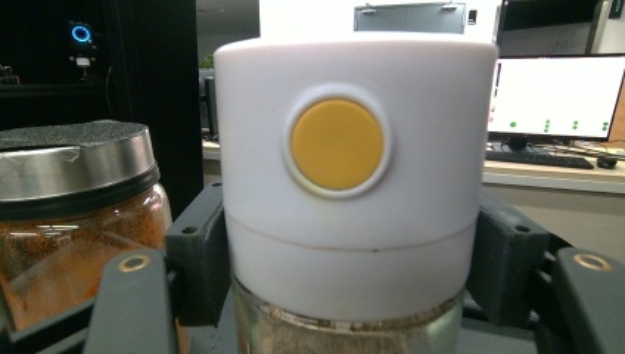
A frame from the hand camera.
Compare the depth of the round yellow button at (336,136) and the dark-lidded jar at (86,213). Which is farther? The dark-lidded jar.
